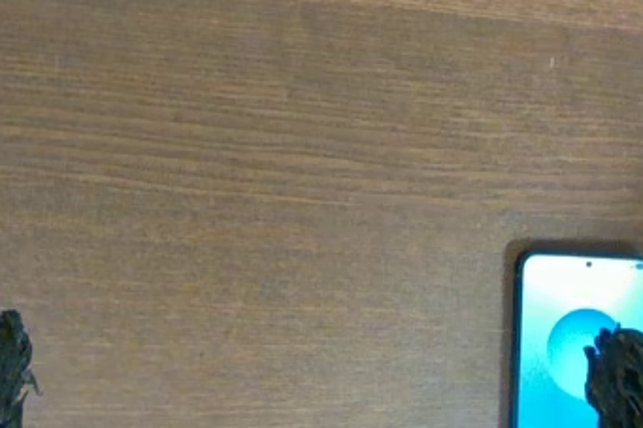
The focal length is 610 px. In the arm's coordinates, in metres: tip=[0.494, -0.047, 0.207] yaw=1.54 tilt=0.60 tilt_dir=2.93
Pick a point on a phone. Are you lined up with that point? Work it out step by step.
Phone: at (581, 289)
Going straight down, the gripper lands at: (265, 264)
Gap right in the picture ≈ 0.165 m
Gap up in the picture ≈ -0.012 m
Picture right, in the arm's axes = (cos(yaw), sin(yaw)) = (cos(1.54), sin(1.54)) = (0.031, 1.000)
Picture up, in the arm's axes = (-sin(yaw), cos(yaw)) = (-1.000, 0.031)
Move = gap right × picture right + gap up × picture up = 0.165 × (0.031, 1.000) + (-0.012) × (-1.000, 0.031) = (0.017, 0.165) m
New position = tip + move = (0.494, -0.047) + (0.017, 0.165) = (0.511, 0.118) m
Distance to move = √(0.017² + 0.165²) = 0.166 m
Lined up (within 0.02 m)? 0.166 ≥ 0.02, so no
